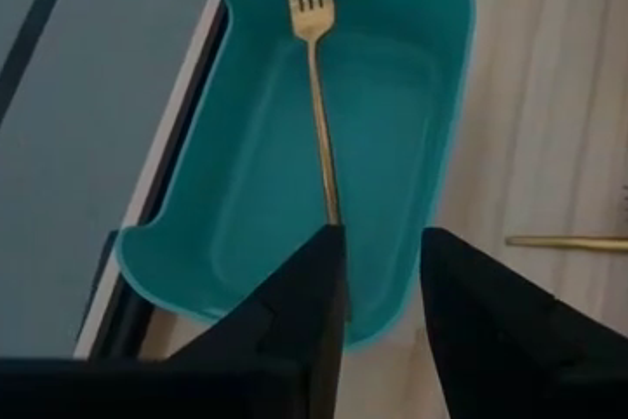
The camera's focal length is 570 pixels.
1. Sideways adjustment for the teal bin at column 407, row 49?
Approximately 3.1 centimeters right.
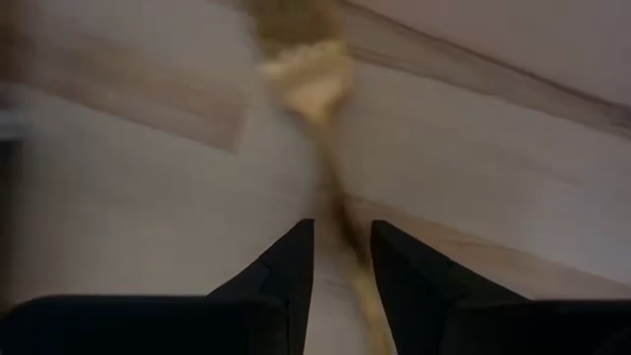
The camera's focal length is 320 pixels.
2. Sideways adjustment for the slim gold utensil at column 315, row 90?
Approximately 1.1 centimeters left.
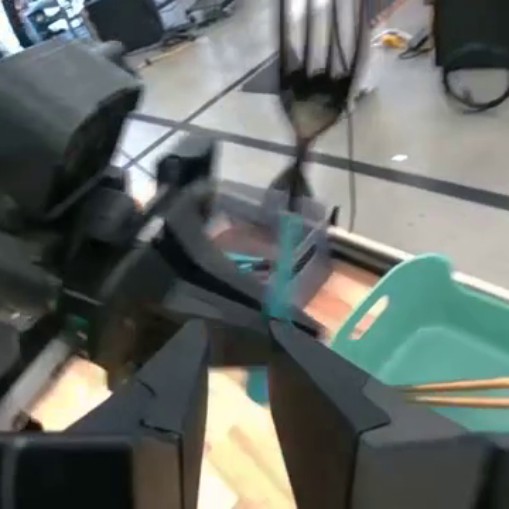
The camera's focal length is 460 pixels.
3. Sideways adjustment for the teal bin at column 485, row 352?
Approximately 22.5 centimeters right.
